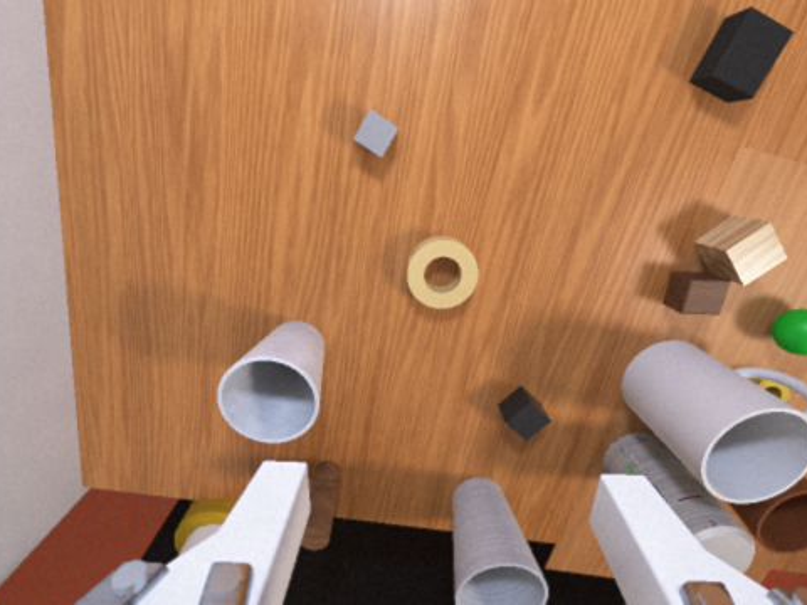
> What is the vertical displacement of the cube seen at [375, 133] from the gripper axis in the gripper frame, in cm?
8 up
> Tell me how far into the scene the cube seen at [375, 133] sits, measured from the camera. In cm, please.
30
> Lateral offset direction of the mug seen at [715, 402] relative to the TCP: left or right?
right
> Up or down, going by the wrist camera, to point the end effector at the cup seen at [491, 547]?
down
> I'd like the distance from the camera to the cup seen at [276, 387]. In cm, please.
35
